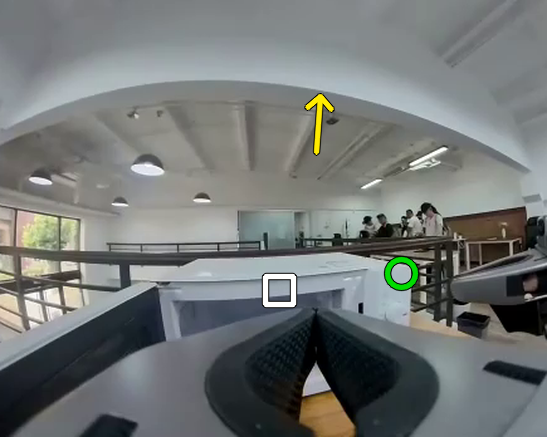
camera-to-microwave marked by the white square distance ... 0.9 ft
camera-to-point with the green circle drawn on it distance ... 0.9 ft
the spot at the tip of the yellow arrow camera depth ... 4.1 ft
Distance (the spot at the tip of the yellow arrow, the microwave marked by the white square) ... 4.8 ft
